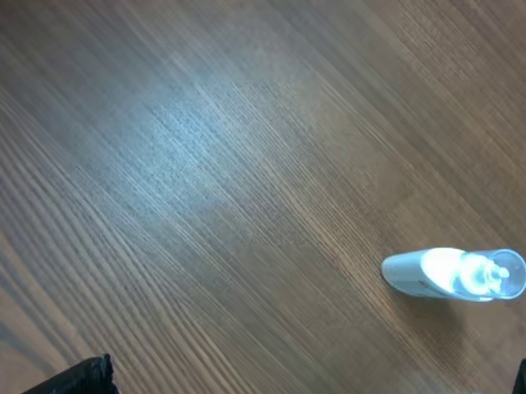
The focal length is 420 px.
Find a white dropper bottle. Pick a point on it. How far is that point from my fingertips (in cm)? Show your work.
Where the fingertips would meet: at (312, 378), depth ≈ 9.5 cm
White dropper bottle: at (441, 271), depth ≈ 28.2 cm
Forward = object depth − fingertip depth = 28.2 − 9.5 = 18.7 cm
Right of the fingertips ≈ 8.5 cm
Down from the fingertips ≈ -0.7 cm
Straight-line distance = √(forward² + right² + down²) = √(18.7² + 8.5² + (-0.7)²) = 20.6 cm
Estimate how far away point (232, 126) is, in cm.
36.5
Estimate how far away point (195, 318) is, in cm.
34.0
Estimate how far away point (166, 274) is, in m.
0.340
